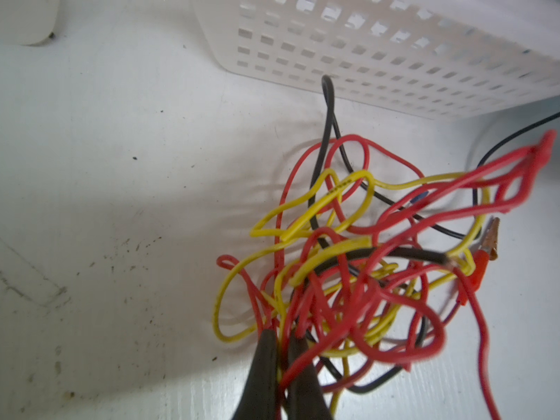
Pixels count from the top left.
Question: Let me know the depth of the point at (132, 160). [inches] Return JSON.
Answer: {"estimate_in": 5.3}

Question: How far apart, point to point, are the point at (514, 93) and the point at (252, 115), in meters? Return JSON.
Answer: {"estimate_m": 0.155}

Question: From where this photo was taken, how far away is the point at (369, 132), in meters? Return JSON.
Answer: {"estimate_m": 0.175}

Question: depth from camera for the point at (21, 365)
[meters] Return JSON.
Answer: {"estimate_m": 0.111}

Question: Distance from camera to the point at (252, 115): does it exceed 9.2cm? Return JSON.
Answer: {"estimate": true}

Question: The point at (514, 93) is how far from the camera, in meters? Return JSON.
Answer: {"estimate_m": 0.132}

